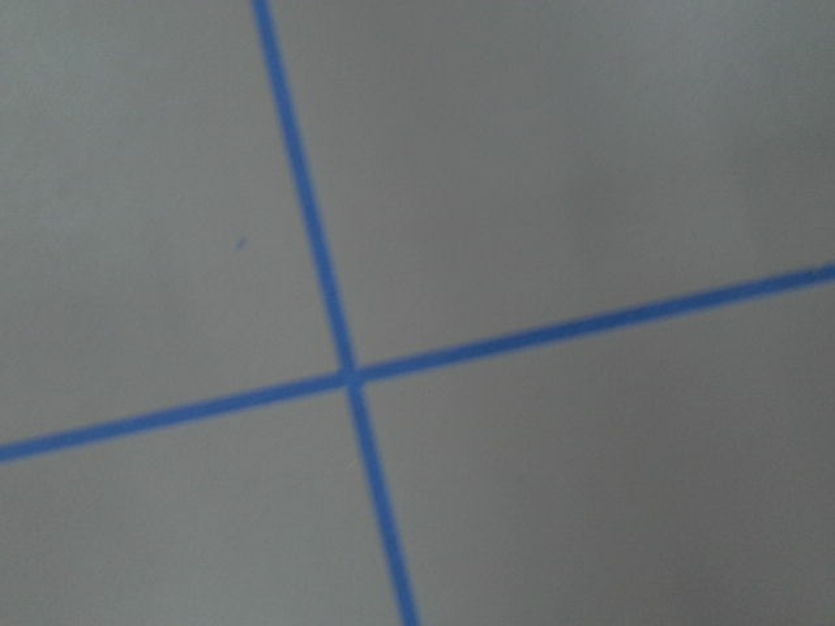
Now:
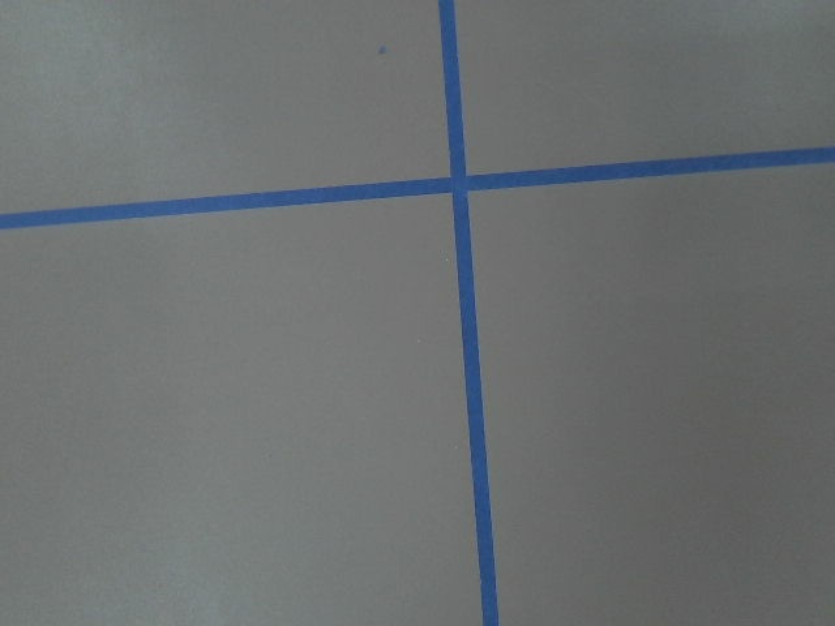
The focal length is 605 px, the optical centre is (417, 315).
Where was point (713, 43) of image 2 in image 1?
[614, 177]
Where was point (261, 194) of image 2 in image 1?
[136, 417]
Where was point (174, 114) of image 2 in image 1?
[27, 339]
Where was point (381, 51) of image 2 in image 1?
[247, 238]
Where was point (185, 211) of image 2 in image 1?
[54, 447]
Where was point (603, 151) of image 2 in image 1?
[511, 315]
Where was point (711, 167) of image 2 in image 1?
[635, 316]
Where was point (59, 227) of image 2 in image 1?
out of view
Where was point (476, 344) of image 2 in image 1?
[402, 554]
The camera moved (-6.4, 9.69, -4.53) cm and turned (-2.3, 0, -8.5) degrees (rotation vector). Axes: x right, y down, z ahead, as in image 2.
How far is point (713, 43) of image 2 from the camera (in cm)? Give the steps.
Same point in image 1: (614, 177)
Lens distortion: small
With the camera's turn undone = (614, 177) rotated by (2.3, 0, 8.5) degrees = (636, 182)
Parallax in y = 182 - 43 = 139 px
Pixels from centre = 182 - 315 = -133 px
Depth = (focal length * move down - pixels from centre * move ahead) / parallax = (605 * 9.69 - (-133) * (-4.53)) / 139 = (5862.45 - 602.49) / 139 = 5259.96 / 139 = 37.8 cm
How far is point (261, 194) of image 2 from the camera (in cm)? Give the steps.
Same point in image 1: (136, 417)
Lens distortion: small
With the camera's turn undone = (136, 417) rotated by (2.3, 0, 8.5) degrees = (127, 350)
Parallax in y = 350 - 194 = 156 px
Pixels from centre = 350 - 315 = 35 px
Depth = (focal length * move down - pixels from centre * move ahead) / parallax = (605 * 9.69 - 35 * (-4.53)) / 156 = (5862.45 - (-158.55)) / 156 = 6021 / 156 = 38.6 cm
